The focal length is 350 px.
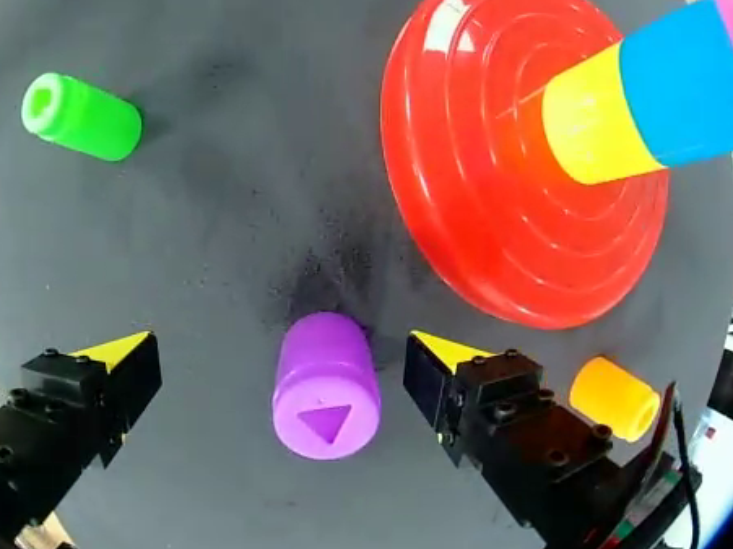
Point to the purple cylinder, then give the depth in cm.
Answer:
[324,387], 8.5 cm

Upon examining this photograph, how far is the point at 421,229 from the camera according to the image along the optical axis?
0.120m

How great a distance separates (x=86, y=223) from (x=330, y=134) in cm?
11.9

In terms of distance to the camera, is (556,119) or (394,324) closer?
(556,119)

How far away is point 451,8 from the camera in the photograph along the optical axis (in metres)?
0.101

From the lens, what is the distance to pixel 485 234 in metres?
0.114

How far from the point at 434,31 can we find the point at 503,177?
0.193 ft

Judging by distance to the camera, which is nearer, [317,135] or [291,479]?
[317,135]

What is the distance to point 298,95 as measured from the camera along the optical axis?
12.1 cm

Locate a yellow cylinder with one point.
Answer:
[590,124]

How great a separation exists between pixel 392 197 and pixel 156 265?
0.101 metres

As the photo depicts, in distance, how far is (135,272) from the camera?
0.124 metres

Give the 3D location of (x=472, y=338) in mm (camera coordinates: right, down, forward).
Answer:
(47, 29, 145)

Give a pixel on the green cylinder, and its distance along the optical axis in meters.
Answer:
(83, 116), 0.080 meters

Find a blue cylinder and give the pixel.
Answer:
(680, 85)

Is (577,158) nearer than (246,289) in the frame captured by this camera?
Yes

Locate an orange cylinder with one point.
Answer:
[611,397]

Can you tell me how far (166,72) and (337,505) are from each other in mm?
231

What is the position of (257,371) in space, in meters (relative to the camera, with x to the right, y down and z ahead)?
(-0.044, 0.042, 0.137)

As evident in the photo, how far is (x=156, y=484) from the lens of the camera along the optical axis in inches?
5.66

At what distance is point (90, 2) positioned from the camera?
94 millimetres

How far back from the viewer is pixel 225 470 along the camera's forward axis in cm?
14.5
